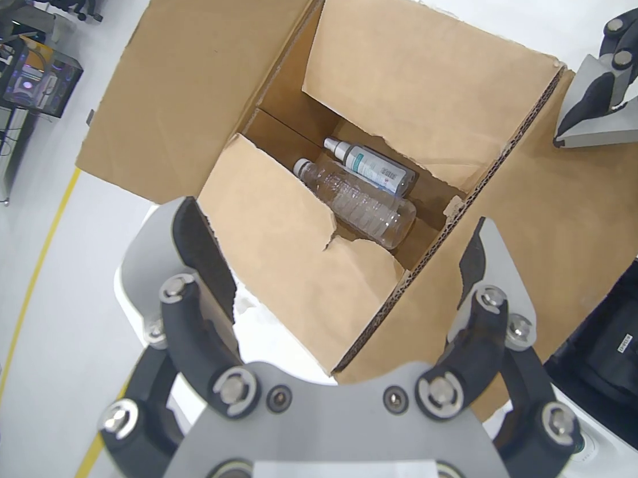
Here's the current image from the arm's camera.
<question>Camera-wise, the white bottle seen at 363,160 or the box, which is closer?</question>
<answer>the box</answer>
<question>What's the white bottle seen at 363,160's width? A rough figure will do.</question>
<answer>about 4 centimetres</answer>
